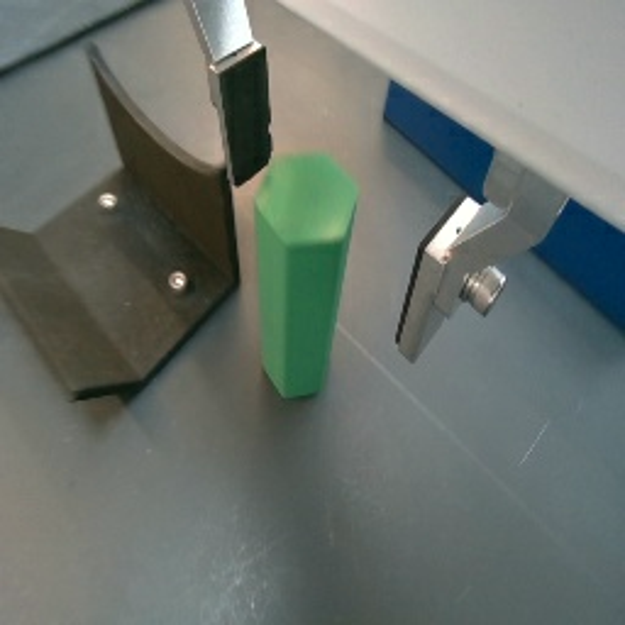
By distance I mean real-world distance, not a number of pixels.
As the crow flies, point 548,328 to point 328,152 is 19 centimeters.
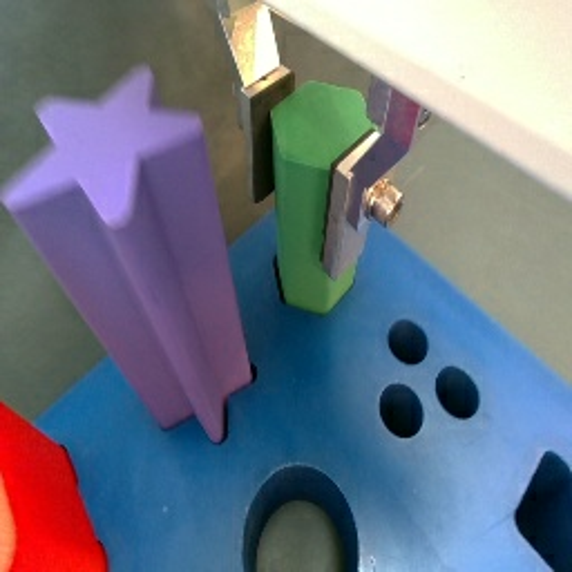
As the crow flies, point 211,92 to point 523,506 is 25 centimeters.
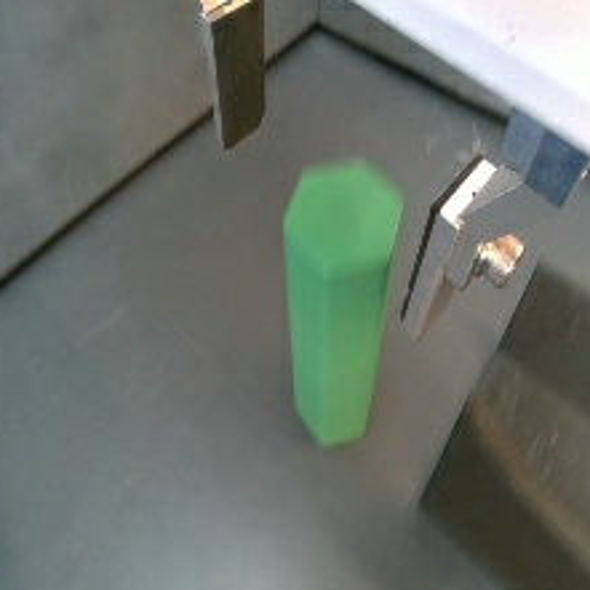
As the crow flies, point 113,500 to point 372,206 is 16 centimeters.
